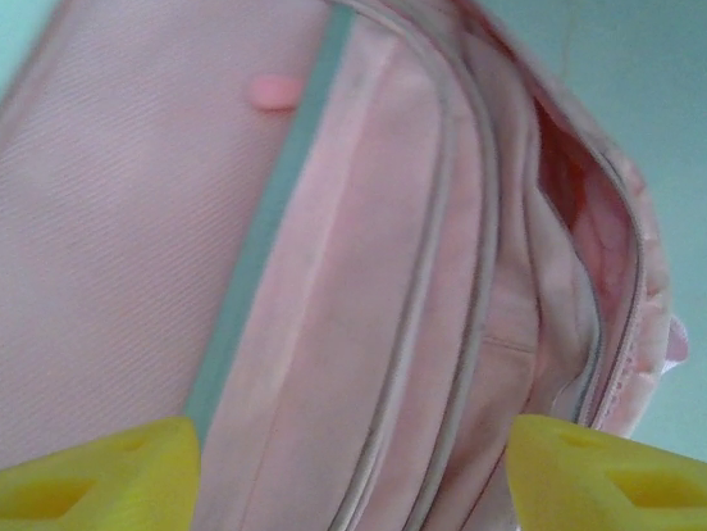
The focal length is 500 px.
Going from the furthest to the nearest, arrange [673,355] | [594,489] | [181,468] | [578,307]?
[673,355] > [578,307] > [181,468] > [594,489]

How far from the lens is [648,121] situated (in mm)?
269

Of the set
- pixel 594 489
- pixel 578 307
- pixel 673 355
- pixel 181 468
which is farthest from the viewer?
pixel 673 355

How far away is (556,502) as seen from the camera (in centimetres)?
7.5

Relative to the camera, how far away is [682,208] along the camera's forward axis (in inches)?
10.31

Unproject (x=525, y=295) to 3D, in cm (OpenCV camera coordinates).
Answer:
(6.4, 1.1, 18.8)

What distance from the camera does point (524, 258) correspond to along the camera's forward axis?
189mm

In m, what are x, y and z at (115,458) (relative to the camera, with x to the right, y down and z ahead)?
(-0.035, 0.029, 0.075)

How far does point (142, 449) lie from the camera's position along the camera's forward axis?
0.257 feet

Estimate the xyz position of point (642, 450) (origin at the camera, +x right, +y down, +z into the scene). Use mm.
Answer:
(43, 28, 76)

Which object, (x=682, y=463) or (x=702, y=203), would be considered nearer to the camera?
(x=682, y=463)

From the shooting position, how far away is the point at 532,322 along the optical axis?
0.615 ft

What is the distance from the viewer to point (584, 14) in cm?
27.5

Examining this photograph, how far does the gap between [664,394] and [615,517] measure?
0.711ft

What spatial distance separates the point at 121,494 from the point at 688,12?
361mm

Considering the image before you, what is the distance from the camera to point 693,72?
0.918 ft

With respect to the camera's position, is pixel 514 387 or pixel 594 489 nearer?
pixel 594 489

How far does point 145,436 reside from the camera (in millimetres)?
83

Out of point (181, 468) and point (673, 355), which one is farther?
point (673, 355)

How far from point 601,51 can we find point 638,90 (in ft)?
0.095
